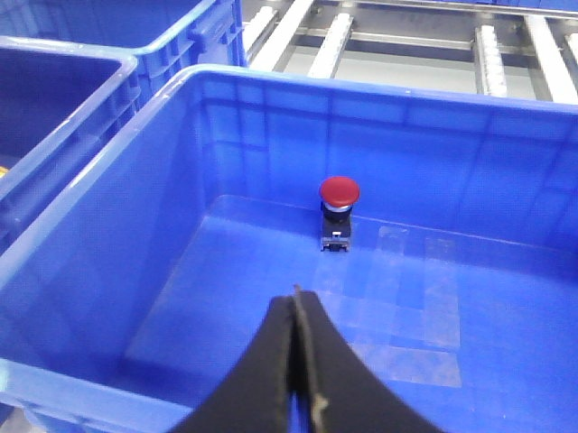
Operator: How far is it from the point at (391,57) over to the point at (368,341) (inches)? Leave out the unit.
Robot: 30.2
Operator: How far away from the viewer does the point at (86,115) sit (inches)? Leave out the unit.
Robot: 14.4
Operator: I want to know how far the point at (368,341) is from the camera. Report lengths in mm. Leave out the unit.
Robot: 401
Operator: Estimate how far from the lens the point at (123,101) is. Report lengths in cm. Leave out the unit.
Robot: 42.3
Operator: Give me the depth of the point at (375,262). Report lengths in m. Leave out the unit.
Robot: 0.460
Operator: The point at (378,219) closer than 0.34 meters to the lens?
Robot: Nope.
